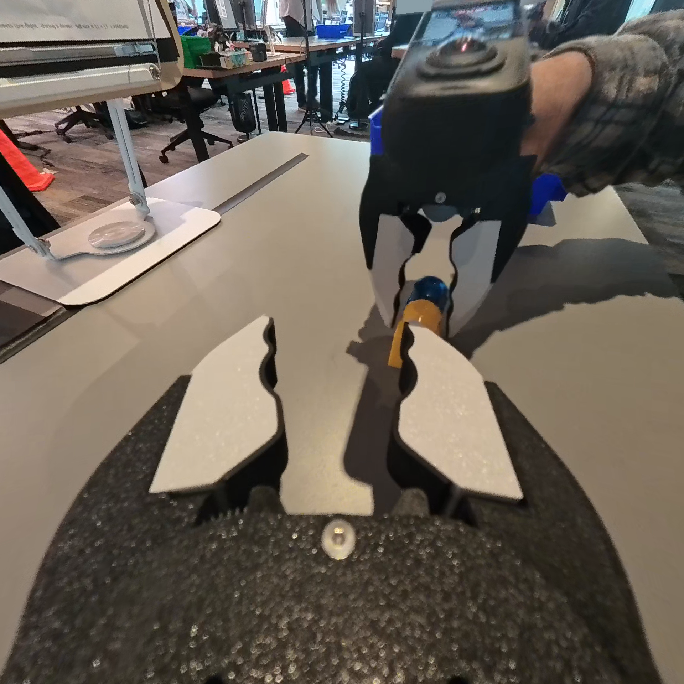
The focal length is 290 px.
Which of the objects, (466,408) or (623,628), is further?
(466,408)

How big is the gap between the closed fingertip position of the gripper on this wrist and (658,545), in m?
0.221

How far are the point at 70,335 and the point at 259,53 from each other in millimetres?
2717

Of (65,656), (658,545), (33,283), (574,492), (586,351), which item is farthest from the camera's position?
(33,283)

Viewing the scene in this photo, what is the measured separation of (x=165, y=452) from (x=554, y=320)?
1.108ft

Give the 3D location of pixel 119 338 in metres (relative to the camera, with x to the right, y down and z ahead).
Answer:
(-0.204, -0.003, 0.263)

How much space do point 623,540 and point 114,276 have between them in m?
0.479

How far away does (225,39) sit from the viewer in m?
2.258

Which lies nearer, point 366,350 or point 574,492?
point 574,492

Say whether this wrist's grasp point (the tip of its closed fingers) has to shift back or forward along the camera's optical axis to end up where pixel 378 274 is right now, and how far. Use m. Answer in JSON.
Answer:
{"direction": "forward", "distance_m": 0.069}

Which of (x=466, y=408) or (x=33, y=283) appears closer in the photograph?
(x=466, y=408)

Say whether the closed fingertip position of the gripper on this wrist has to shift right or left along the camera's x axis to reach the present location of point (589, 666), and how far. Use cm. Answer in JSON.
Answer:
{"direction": "right", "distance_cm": 3.3}

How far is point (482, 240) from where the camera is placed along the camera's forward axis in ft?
0.584

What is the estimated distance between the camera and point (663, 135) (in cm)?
19.2

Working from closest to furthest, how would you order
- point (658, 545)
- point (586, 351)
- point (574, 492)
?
point (574, 492)
point (658, 545)
point (586, 351)

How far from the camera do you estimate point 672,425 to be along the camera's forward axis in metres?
0.212

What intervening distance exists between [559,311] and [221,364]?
13.17 inches

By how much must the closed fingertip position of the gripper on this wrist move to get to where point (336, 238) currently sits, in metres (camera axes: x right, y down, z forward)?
(-0.007, -0.129, 0.243)

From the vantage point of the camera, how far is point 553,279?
1.084 ft

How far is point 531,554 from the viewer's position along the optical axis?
0.052 metres

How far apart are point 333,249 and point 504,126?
29.6 centimetres

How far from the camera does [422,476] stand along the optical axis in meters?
0.068

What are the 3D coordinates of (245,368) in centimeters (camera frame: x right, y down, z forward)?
(-3.1, 0.8, 9.3)

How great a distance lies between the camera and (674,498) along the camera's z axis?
180 mm

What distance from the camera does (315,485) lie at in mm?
183

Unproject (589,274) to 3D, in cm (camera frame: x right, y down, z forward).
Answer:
(29.2, -8.0, 33.9)

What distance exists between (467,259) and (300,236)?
0.857ft
